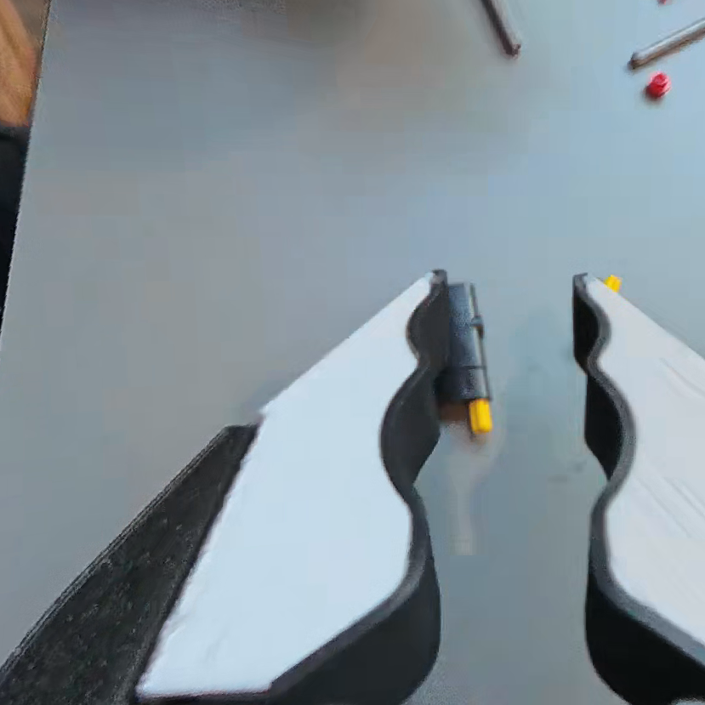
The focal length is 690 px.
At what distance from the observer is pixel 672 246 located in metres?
0.183

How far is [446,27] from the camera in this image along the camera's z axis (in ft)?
0.714

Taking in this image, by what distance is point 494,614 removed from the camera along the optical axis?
15.1 cm

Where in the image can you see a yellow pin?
(482, 418)

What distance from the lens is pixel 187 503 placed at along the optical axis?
0.088 m

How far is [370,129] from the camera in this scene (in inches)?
8.02

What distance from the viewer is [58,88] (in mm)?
213
